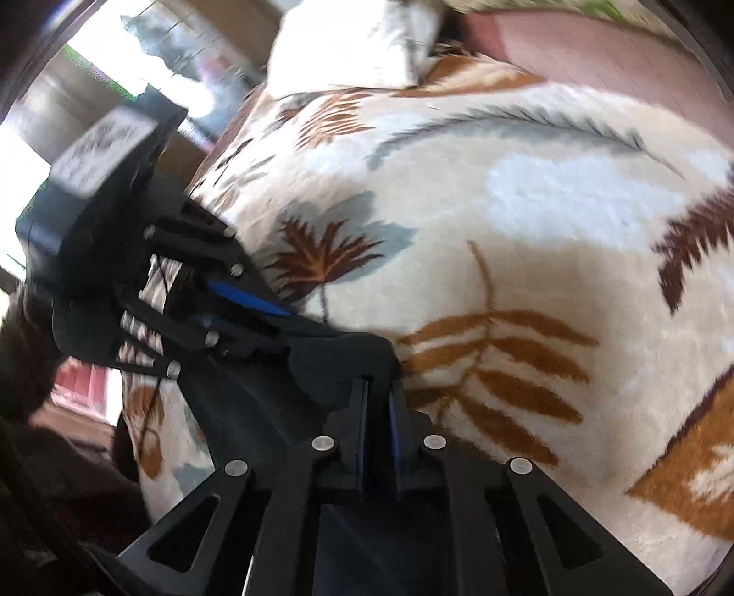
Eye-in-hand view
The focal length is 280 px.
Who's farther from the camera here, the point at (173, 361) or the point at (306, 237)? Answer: The point at (306, 237) is farther.
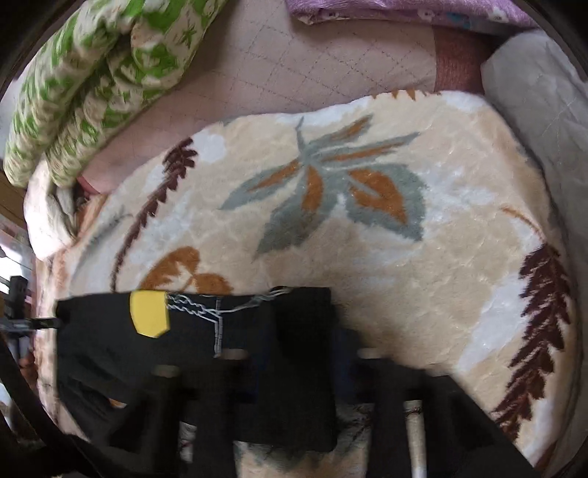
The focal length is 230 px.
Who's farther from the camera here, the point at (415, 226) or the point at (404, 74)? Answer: The point at (404, 74) is farther.
